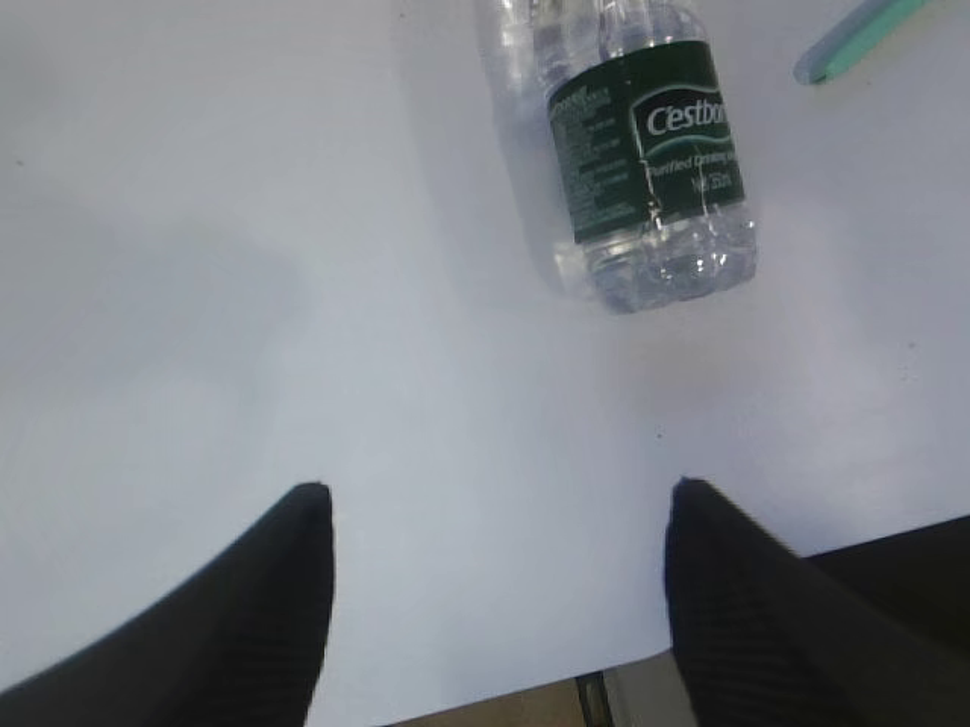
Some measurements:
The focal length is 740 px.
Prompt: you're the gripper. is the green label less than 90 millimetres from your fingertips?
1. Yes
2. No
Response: 2.

